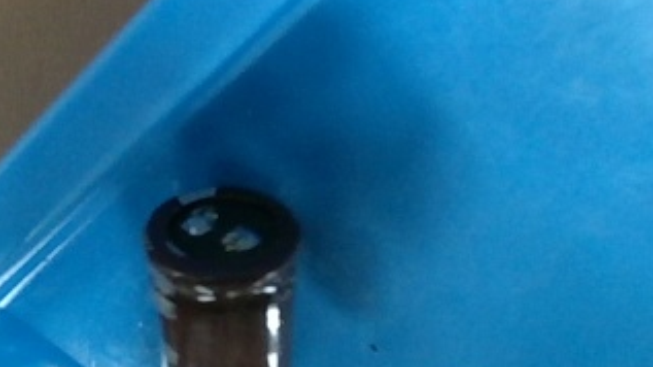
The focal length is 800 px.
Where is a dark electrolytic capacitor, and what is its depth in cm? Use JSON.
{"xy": [221, 246], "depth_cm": 14.8}
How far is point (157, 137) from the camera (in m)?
0.13
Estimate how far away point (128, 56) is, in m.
0.12
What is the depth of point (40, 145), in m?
0.13
